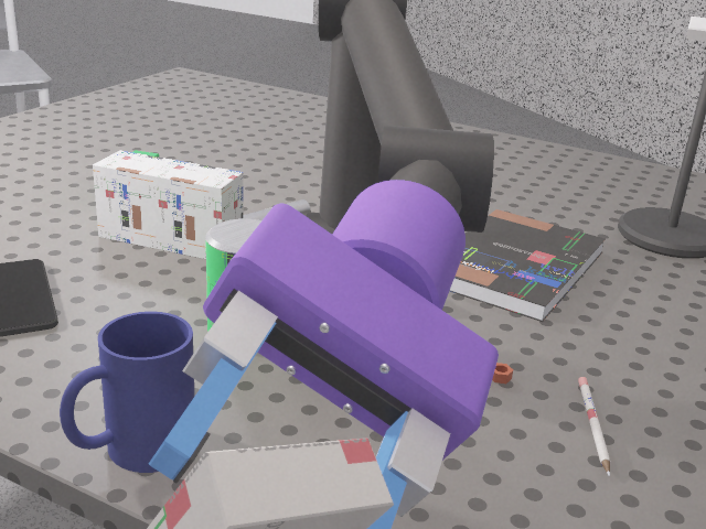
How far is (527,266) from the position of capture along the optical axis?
3.184 feet

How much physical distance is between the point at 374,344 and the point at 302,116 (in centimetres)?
117.6

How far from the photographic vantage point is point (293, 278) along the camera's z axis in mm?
391

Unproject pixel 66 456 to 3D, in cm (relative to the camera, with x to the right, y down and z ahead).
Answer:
(-22.5, 15.2, 65.7)

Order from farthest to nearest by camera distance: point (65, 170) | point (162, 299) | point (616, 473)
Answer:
point (65, 170) > point (162, 299) > point (616, 473)

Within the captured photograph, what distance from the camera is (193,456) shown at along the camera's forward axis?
0.320 meters

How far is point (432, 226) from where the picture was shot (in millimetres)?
454

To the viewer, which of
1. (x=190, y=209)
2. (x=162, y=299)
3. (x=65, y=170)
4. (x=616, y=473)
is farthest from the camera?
(x=65, y=170)

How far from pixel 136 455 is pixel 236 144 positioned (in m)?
0.794

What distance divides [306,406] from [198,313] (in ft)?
0.632

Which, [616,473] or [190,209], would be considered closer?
[616,473]

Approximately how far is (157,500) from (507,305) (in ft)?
1.474

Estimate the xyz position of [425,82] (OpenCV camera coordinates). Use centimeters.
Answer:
(5.2, -13.1, 59.8)

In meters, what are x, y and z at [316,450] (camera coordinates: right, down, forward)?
(-0.014, 0.068, 0.308)

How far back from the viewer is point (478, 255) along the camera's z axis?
0.989 meters

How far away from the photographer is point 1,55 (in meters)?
2.589

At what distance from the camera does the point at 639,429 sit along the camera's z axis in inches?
28.91

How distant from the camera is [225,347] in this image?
1.173ft

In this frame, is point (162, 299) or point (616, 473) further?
point (162, 299)

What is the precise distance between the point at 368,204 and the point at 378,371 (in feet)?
0.360

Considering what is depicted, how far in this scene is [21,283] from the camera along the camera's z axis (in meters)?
0.884

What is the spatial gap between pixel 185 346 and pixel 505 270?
0.454 m
